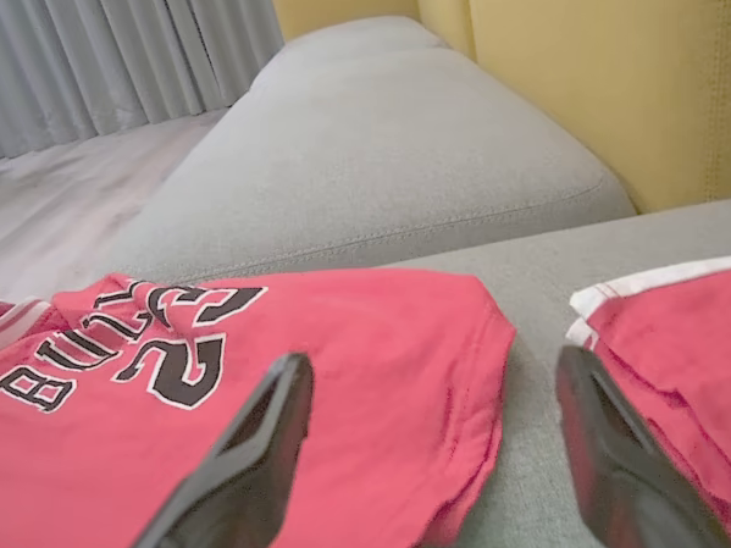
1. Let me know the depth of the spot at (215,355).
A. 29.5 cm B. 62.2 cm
A
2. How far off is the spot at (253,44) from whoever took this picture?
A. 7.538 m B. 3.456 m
B
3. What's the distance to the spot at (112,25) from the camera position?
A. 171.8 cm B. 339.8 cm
B
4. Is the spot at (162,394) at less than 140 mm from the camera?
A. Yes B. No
B
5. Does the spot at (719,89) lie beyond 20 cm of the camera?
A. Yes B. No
A
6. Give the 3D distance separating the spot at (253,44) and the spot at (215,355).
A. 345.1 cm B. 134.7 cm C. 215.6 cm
A
